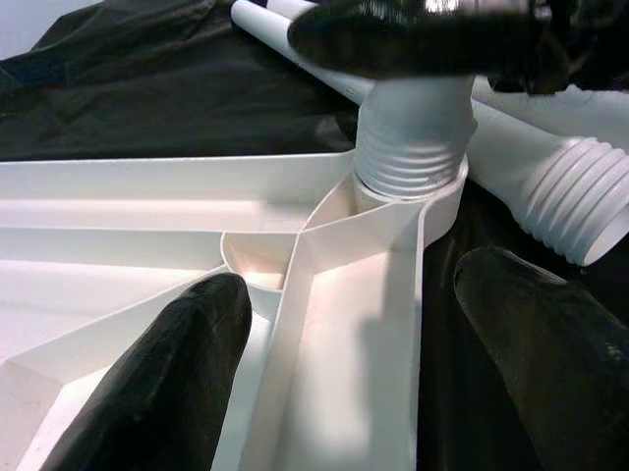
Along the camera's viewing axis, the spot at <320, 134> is 282 millimeters out.
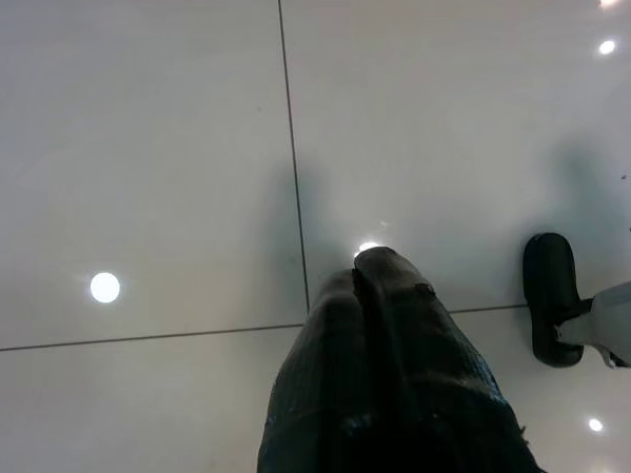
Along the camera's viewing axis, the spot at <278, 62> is 613 millimeters out.
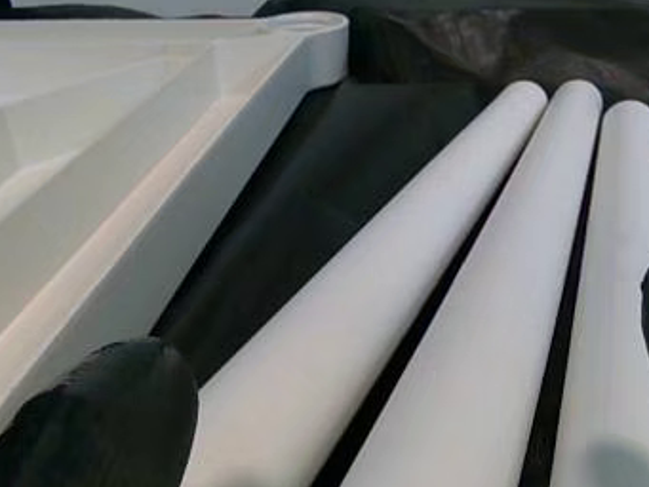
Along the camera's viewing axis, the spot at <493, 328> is 188 millimeters out.
